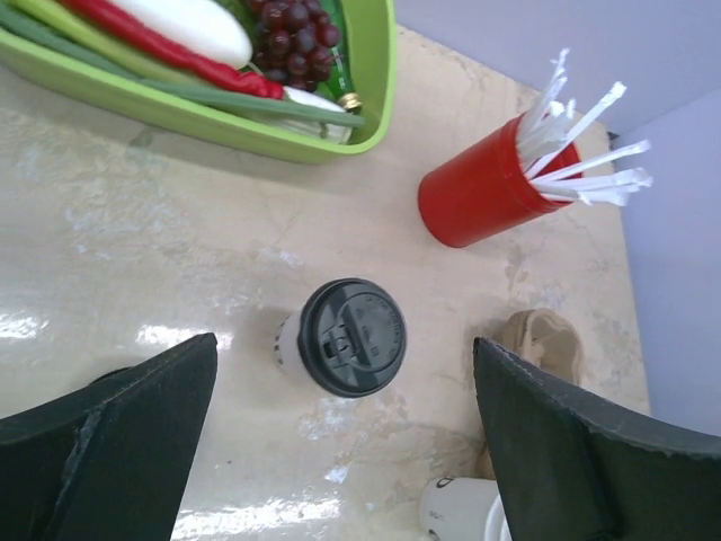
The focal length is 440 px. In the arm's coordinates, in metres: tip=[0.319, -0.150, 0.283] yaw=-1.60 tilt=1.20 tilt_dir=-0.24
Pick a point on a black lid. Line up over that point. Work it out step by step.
Black lid: pixel (352, 338)
Where the gripper would land: (200, 385)
Error right in the image ≈ 0.082 m
Error up in the image ≈ 0.030 m
Image right, in the arm's axes = (cos(yaw), sin(yaw)) = (cos(-1.60), sin(-1.60)) = (-0.029, -1.000)
Image up, in the arm's axes = (-sin(yaw), cos(yaw)) = (1.000, -0.029)
Move = error right × image right + error up × image up = 0.082 × (-0.029, -1.000) + 0.030 × (1.000, -0.029) = (0.028, -0.083) m
New position = tip + move = (0.319, -0.150) + (0.028, -0.083) = (0.347, -0.233) m
Length of the move = √(0.028² + (-0.083)²) = 0.088 m
Lined up before moving (within 0.02 m)? 0.088 ≥ 0.02, so no
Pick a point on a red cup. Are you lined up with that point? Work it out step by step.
Red cup: pixel (477, 196)
Where the gripper would land: (200, 385)
Error right in the image ≈ 0.239 m
Error up in the image ≈ 0.197 m
Image right, in the arm's axes = (cos(yaw), sin(yaw)) = (cos(-1.60), sin(-1.60)) = (-0.029, -1.000)
Image up, in the arm's axes = (-sin(yaw), cos(yaw)) = (1.000, -0.029)
Move = error right × image right + error up × image up = 0.239 × (-0.029, -1.000) + 0.197 × (1.000, -0.029) = (0.190, -0.245) m
New position = tip + move = (0.319, -0.150) + (0.190, -0.245) = (0.509, -0.395) m
Length of the move = √(0.190² + (-0.245)²) = 0.310 m
Lined up (within 0.02 m)? 0.310 ≥ 0.02, so no
